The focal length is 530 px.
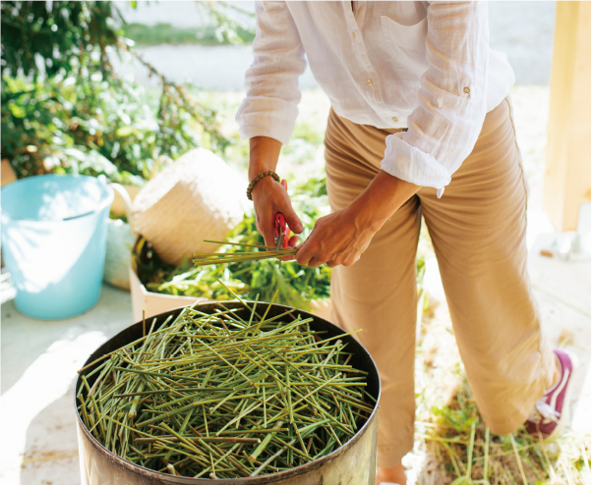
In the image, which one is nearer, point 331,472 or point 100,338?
point 331,472

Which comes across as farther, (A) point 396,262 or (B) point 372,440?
(A) point 396,262

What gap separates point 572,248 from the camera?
279 cm

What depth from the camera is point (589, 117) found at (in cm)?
249

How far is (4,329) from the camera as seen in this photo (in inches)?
94.7

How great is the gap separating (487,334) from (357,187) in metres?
0.57

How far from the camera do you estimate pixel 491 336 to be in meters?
1.52

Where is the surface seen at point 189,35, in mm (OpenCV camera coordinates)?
(-1632, -3167, 8070)

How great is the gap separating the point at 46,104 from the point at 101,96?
0.34 meters

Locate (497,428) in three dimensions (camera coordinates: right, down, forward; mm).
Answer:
(651, 603, 1707)

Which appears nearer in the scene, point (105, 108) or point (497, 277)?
point (497, 277)

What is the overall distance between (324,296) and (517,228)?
2.98 feet

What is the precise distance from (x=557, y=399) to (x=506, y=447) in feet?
0.80

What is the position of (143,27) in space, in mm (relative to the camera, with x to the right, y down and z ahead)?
(-2387, -3354, 8234)

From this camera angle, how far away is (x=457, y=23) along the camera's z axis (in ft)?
3.05

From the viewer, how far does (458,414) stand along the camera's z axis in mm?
1893

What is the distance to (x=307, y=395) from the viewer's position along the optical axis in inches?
36.1

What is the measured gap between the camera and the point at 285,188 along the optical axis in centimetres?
129

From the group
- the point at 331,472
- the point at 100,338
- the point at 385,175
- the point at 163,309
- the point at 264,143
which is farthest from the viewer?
the point at 100,338

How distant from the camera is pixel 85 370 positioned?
1.01m

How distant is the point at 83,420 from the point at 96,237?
5.17 feet

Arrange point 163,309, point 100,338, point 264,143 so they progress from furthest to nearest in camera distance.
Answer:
1. point 100,338
2. point 163,309
3. point 264,143

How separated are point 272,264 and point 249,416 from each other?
1194mm
